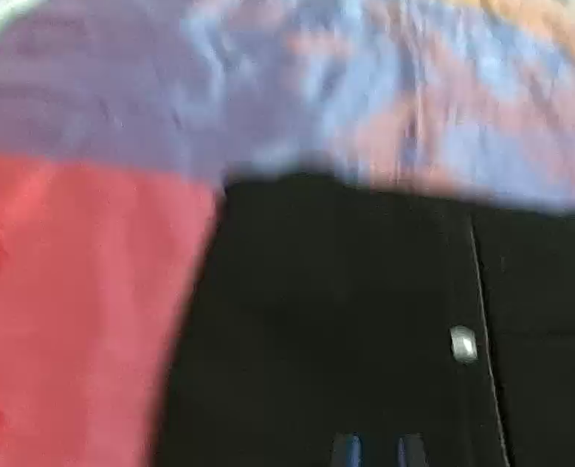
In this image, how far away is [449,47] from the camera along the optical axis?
53.7 centimetres

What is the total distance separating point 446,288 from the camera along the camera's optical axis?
0.176 metres

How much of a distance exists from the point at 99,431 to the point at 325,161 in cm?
22.4

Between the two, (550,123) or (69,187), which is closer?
(69,187)

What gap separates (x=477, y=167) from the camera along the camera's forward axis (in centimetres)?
36.0

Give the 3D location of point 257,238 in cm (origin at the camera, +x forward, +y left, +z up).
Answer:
(18.7, 1.2, -0.2)

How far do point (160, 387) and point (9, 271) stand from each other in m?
0.108

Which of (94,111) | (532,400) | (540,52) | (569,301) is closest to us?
(532,400)

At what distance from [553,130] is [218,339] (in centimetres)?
47.3

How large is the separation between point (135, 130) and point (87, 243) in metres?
0.104

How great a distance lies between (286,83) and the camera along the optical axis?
0.378 metres

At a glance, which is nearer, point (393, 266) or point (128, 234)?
point (393, 266)

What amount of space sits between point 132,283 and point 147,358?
43mm

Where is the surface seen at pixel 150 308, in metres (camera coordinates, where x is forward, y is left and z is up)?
(0.208, 0.066, -0.033)

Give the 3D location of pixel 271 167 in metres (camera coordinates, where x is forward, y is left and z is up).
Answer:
(0.300, 0.011, 0.044)

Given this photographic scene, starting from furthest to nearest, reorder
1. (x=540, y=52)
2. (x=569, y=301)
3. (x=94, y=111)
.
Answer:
1. (x=540, y=52)
2. (x=94, y=111)
3. (x=569, y=301)

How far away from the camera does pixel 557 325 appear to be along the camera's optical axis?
168mm

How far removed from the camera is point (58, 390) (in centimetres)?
17.0

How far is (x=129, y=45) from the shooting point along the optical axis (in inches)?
14.77

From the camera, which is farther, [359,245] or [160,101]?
[160,101]

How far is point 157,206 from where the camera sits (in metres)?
0.255

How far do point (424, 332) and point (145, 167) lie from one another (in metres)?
0.199

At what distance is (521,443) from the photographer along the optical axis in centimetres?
13.0
